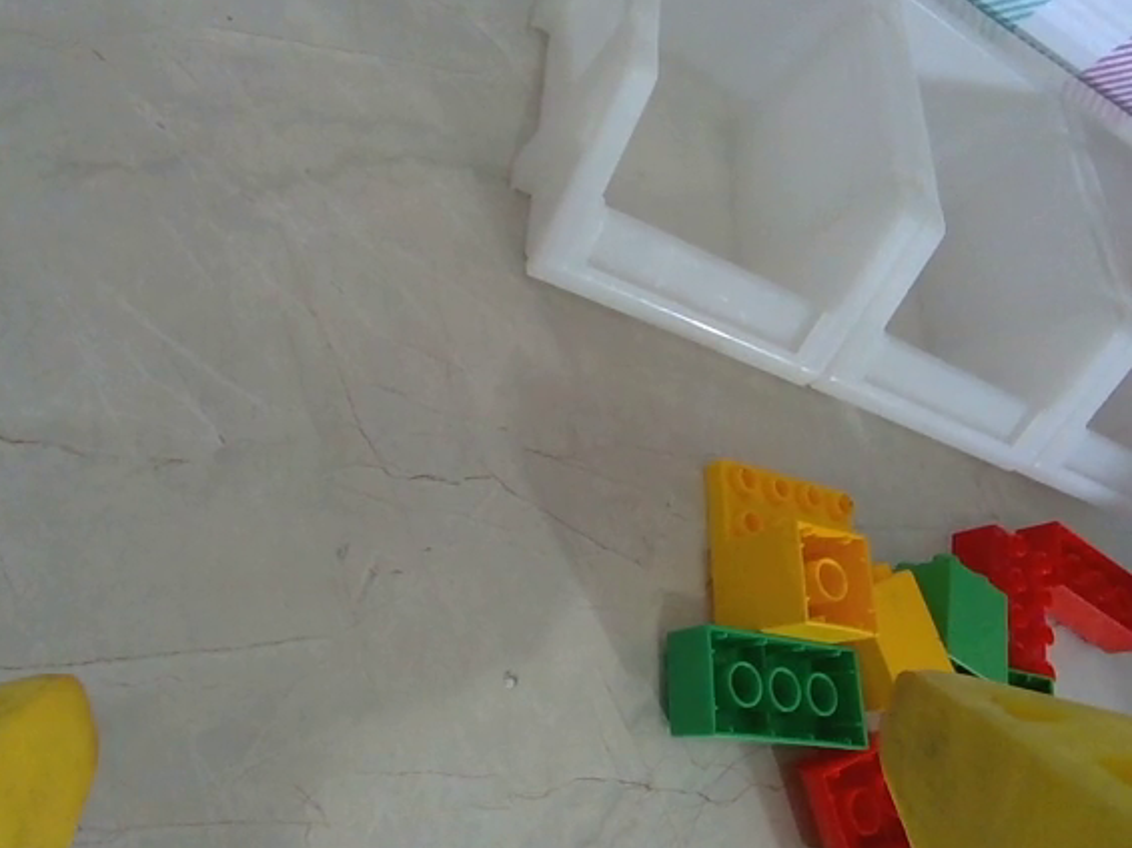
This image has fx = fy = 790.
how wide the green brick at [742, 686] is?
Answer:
~31 millimeters
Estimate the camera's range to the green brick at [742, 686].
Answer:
~240 millimeters
